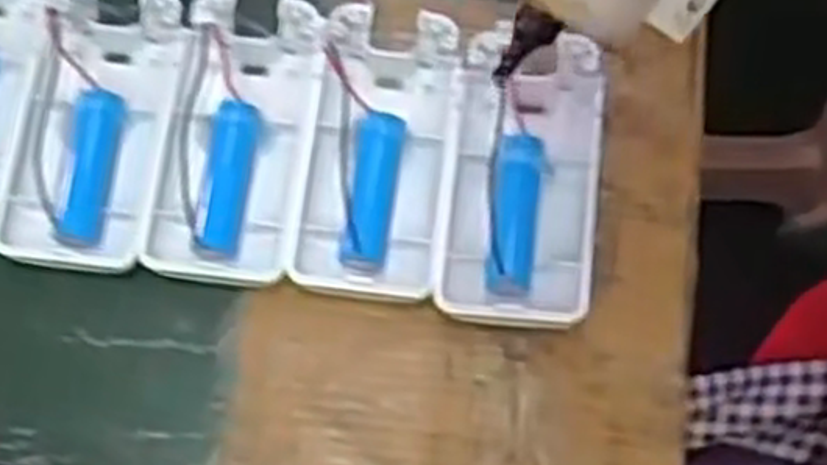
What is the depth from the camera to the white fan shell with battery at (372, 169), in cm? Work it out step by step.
Edge pixels: (425, 14), (381, 299)
Real size parallel to the image plane ~ 9.0 cm
Size in the image = sqrt((425 - 381)**2 + (299 - 14)**2) = 288 px
Focal length ~ 1220 px
Depth = focal length * real size / size in the image = 1220 * 9.0 / 288 = 38.1 cm
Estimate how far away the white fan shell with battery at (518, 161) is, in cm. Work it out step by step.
Edge pixels: (562, 34), (530, 328)
Real size parallel to the image plane ~ 9.2 cm
Size in the image = sqrt((562 - 530)**2 + (328 - 34)**2) = 296 px
Depth = focal length * real size / size in the image = 1220 * 9.2 / 296 = 37.9 cm
